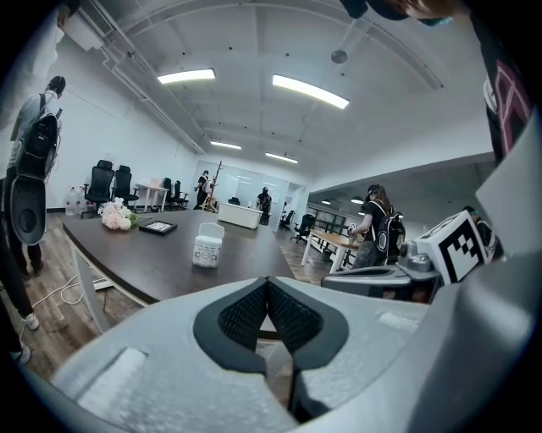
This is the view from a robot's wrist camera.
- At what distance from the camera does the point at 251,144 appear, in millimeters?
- 5277 millimeters
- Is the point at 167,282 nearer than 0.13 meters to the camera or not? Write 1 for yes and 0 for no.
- 0
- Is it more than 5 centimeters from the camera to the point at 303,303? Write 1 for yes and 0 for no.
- 1
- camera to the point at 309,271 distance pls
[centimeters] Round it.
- 225 centimeters
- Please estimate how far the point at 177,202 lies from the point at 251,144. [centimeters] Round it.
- 392 centimeters
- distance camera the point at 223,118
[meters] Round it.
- 3.90 meters
